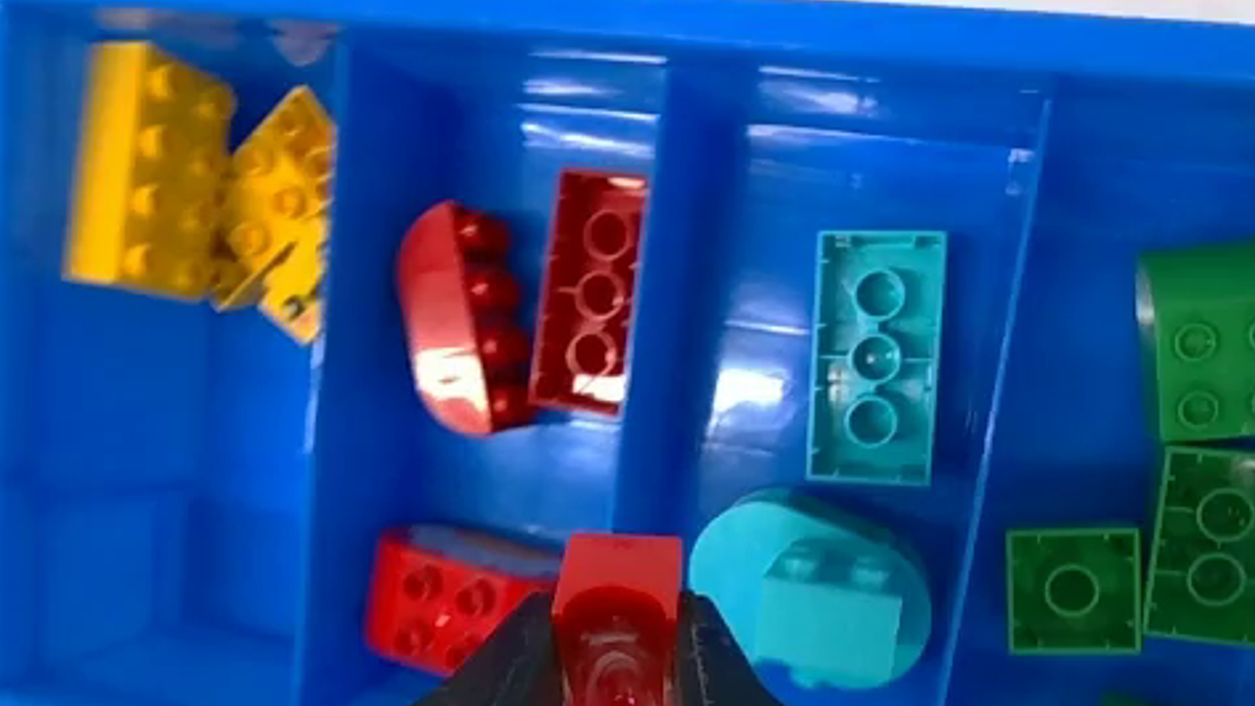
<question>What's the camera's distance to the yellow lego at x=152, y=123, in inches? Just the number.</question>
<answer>10.9</answer>
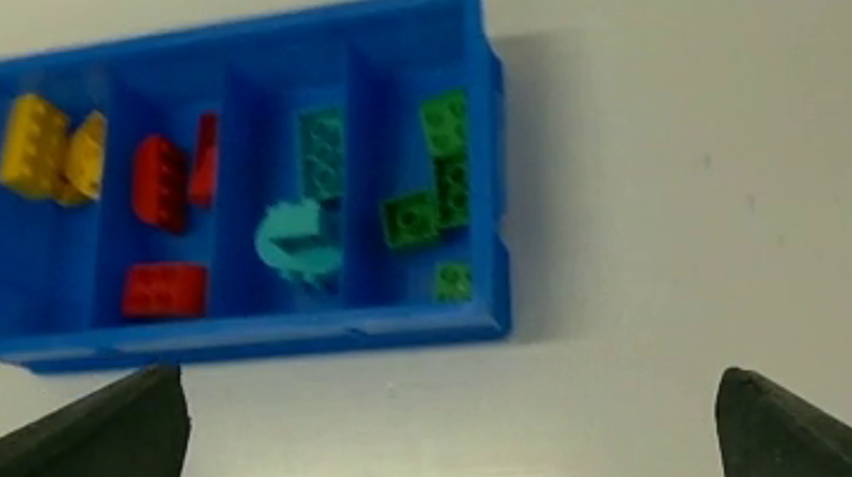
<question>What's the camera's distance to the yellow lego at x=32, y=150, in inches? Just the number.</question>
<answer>24.0</answer>
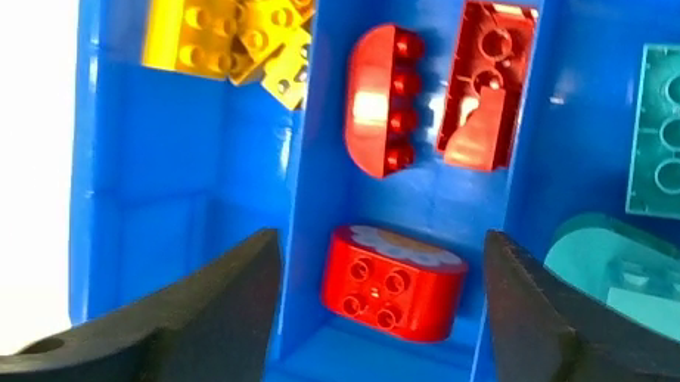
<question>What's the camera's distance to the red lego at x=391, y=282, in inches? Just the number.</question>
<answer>9.4</answer>
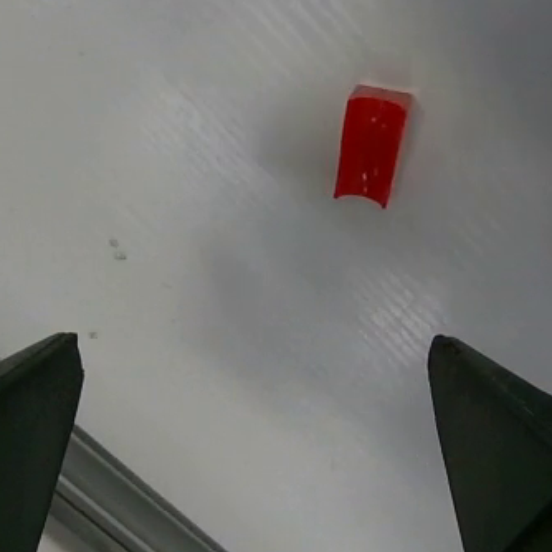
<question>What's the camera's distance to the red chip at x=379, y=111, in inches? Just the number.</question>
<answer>6.8</answer>
